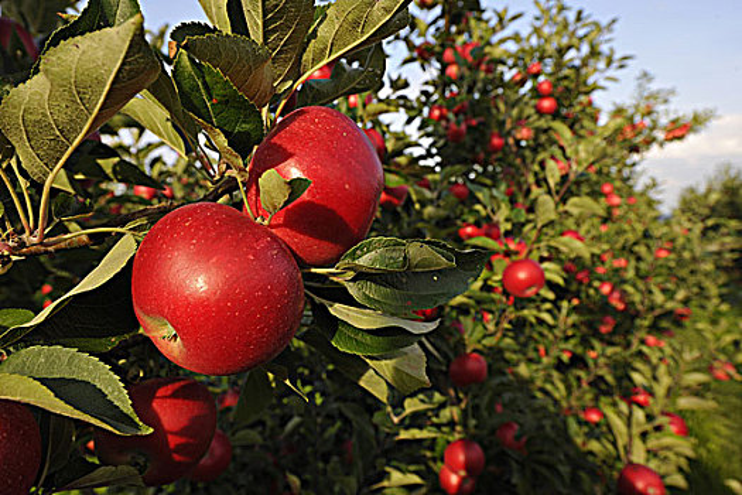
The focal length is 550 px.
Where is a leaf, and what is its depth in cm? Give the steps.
Pixel: (218, 108)
Endpoints: (177, 57), (252, 149)
Apparent span = sqrt((252 - 177)^2 + (149 - 57)^2) = 119 px
True span: about 5.2 cm
Distance = focal length * true span / apparent span = 550 * 5.2 / 119 = 24.0 cm
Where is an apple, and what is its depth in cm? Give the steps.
Pixel: (216, 290)
Endpoints: (150, 231), (281, 350)
Apparent span = sqrt((281 - 150)^2 + (350 - 231)^2) = 177 px
True span: about 7.9 cm
Distance = focal length * true span / apparent span = 550 * 7.9 / 177 = 24.5 cm
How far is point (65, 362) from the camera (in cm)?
23.3
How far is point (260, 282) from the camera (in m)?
0.245
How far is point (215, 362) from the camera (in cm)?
25.5
